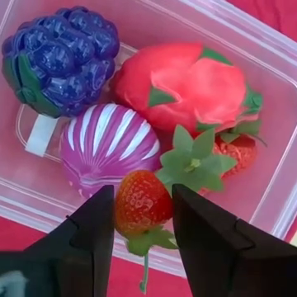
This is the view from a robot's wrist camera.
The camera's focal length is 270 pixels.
Prompt: Which has the larger distance to the camera, the small strawberry located at (x=139, y=202) or the spot at pixel (x=144, y=26)? Tell me briefly.
Response: That would be the spot at pixel (x=144, y=26).

Prompt: What distance is the spot at pixel (x=274, y=127) from the camera at? Tell me briefly.
Response: The spot at pixel (x=274, y=127) sits about 0.161 m away.

Prompt: How far does the spot at pixel (x=94, y=53) lie from the point of view of this shot? Tell me briefly.
Response: 0.118 m or so.

Prompt: Which of the spot at pixel (x=173, y=19) and the spot at pixel (x=52, y=128) is at the greater distance from the camera? Tell me briefly.
Response: The spot at pixel (x=52, y=128) is more distant.

